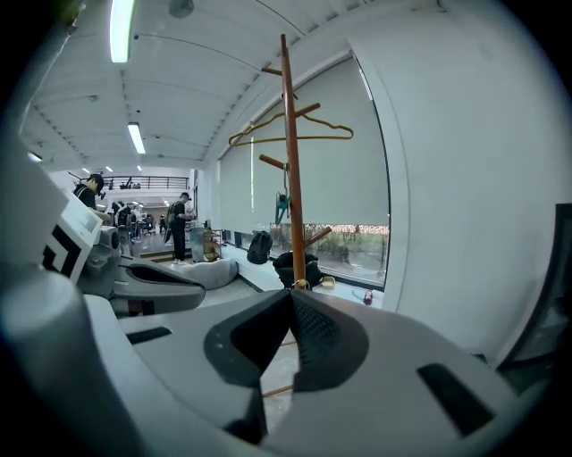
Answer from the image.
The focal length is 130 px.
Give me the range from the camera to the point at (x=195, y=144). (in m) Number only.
2.81
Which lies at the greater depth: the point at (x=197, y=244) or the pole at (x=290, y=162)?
point at (x=197, y=244)
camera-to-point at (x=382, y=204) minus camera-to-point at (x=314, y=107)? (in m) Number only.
0.45
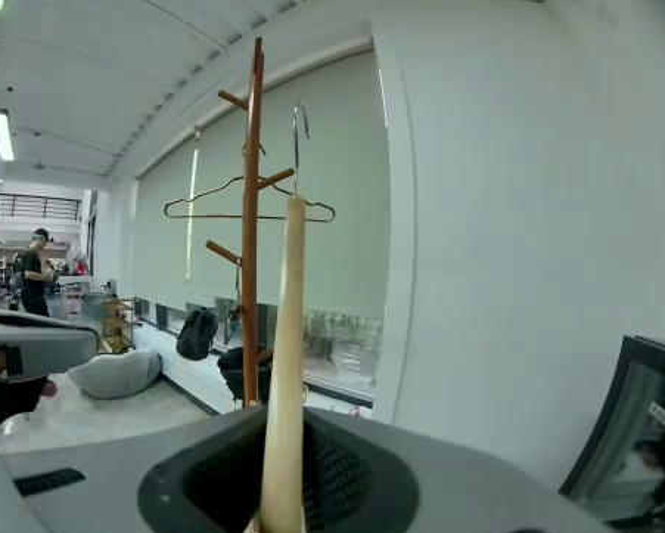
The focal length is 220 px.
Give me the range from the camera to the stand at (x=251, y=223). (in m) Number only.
0.45
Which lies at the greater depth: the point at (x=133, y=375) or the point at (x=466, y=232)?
point at (x=133, y=375)
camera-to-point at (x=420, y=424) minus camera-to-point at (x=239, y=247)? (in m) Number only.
-0.72
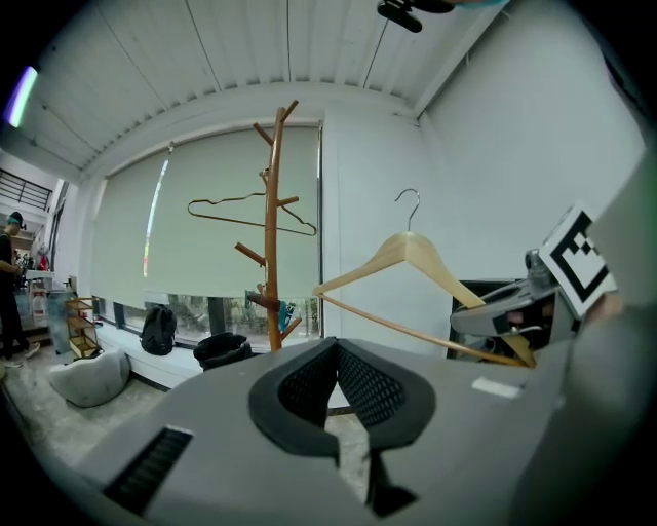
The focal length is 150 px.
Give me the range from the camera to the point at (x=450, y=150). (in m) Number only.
0.95
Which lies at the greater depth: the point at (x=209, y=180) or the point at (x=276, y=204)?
point at (x=209, y=180)
